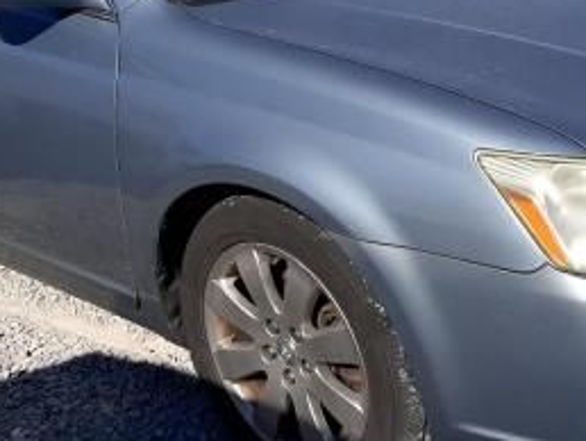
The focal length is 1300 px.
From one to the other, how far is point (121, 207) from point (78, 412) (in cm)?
68

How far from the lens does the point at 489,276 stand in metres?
2.38

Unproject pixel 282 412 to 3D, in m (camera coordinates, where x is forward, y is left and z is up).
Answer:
(3.01, 0.02, -0.44)

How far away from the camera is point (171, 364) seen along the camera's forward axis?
3.72m

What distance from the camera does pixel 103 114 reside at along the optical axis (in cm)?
309

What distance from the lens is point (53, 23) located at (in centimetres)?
323

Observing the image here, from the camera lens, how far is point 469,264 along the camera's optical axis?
241 cm

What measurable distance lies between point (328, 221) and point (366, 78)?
0.30 m

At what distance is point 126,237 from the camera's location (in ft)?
10.4

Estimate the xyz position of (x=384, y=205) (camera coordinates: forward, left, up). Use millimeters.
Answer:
(2509, -179, 29)

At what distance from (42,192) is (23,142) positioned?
14 centimetres

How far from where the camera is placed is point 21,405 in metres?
3.61

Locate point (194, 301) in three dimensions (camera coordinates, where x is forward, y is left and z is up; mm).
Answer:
(3097, 233, -190)

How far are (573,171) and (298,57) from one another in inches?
26.9

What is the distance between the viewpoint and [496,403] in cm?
248

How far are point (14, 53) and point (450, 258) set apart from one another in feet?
4.76

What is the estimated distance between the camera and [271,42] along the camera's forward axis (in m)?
2.82

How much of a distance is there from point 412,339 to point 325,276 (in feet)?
0.81
